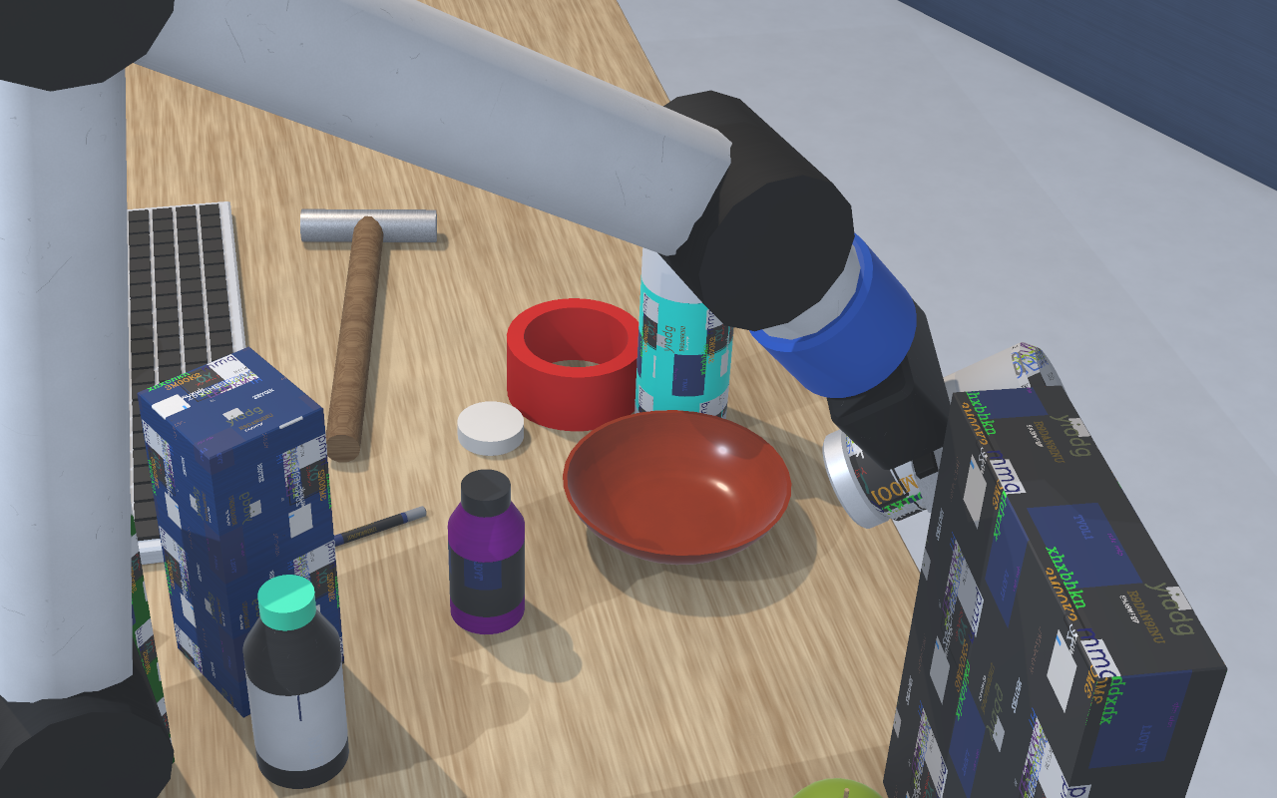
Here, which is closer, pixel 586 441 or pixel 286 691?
pixel 286 691

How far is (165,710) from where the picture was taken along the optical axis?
99.9 cm

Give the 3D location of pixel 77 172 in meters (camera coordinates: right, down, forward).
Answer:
(-0.203, -0.082, 0.646)

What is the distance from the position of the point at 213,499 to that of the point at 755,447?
0.414m

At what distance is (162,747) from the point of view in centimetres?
80.5

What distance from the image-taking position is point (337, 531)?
119.1cm

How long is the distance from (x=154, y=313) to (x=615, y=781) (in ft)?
1.854

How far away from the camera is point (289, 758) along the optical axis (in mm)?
998

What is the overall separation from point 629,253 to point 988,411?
666 mm

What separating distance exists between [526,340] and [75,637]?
58.9 cm

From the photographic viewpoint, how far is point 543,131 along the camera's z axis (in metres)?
0.723

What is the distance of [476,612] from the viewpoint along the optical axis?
110.8 cm

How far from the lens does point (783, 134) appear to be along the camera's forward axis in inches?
124.83

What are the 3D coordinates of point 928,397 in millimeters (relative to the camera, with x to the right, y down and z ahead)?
(146, -1, 899)

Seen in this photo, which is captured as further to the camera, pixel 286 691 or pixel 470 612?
pixel 470 612

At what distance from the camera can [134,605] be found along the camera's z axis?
94.0 cm
